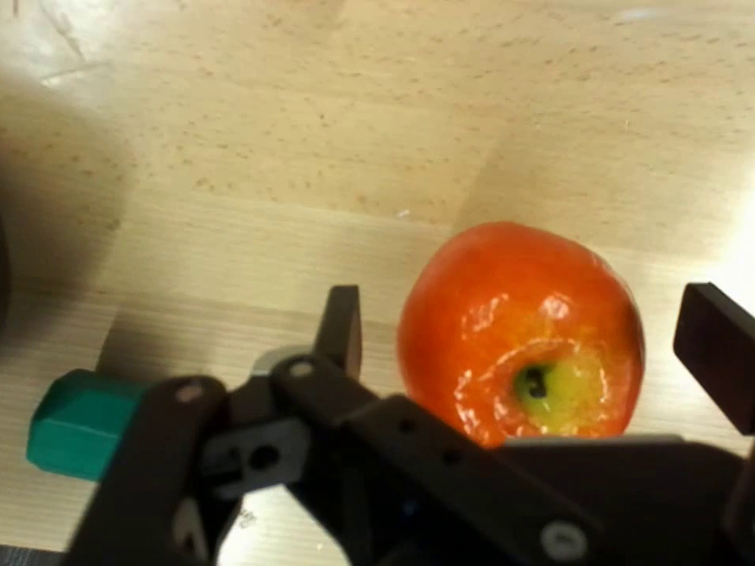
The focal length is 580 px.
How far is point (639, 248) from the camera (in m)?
0.235
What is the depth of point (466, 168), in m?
0.230
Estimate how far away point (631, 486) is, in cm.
8.4
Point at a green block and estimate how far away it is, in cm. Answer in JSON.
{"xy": [85, 411], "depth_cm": 21.4}
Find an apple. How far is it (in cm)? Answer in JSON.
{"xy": [521, 328], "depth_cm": 15.9}
